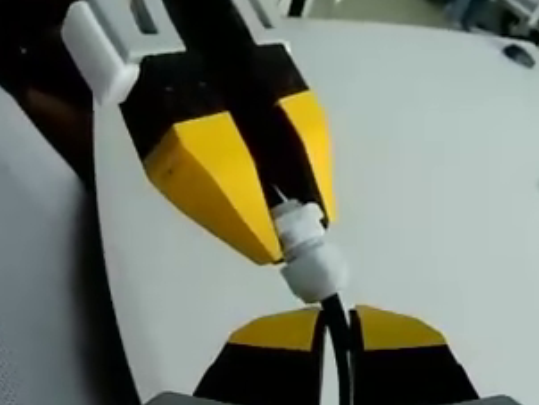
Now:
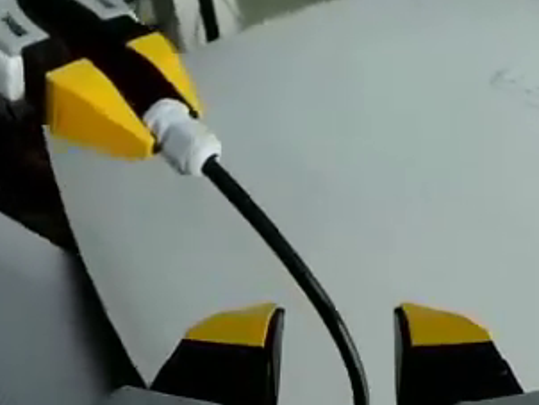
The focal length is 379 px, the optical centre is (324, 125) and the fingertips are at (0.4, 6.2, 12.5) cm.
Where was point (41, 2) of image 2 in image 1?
out of view
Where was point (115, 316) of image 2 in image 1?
[115, 282]
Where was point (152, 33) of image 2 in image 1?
[307, 88]
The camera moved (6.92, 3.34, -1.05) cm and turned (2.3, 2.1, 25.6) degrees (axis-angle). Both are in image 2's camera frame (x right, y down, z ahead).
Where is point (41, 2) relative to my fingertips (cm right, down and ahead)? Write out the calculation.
Match in image 1: out of view, so can't triangulate
Depth by eye ≈ 14.5 cm
Right of the camera ≈ -14.3 cm
Down from the camera ≈ -6.2 cm
From the fingertips = (right, down, depth) − fingertips = (-14.3, -6.2, 14.5) − (0.4, 6.2, 12.5) = (-14.7, -12.4, 2.0) cm
Would the fingertips close on that exact spot? no
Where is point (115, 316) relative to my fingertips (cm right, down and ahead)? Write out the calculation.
Match in image 1: (115, 282)
Lens distortion: too large to triangulate
Depth by eye ≈ 25.1 cm
Right of the camera ≈ -17.4 cm
Down from the camera ≈ 15.9 cm
From the fingertips = (right, down, depth) − fingertips = (-17.4, 15.9, 25.1) − (0.4, 6.2, 12.5) = (-17.8, 9.7, 12.6) cm
Would the fingertips close on that exact spot? no
